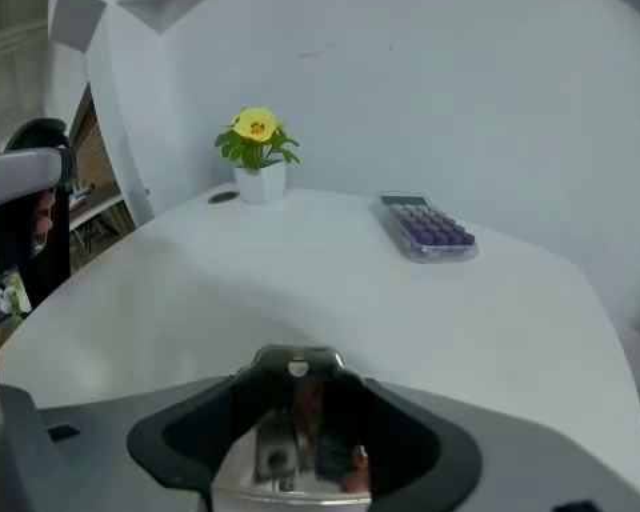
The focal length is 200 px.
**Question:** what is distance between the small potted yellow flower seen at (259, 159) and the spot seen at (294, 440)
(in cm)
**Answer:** It comes to 33.6 centimetres.

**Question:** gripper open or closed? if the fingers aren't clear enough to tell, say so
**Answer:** can't tell clearly

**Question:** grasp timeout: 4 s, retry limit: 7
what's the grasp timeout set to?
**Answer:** The grasp timeout is 4 s.

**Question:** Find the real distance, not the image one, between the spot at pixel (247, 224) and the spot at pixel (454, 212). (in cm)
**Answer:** 43.0 centimetres or so.

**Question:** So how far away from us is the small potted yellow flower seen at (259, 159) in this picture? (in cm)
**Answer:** That's 29.3 centimetres.

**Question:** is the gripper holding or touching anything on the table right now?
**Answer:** nothing on the table

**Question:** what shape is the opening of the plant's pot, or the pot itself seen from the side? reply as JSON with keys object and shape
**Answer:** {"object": "plant pot", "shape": "tapered, wider at the top"}

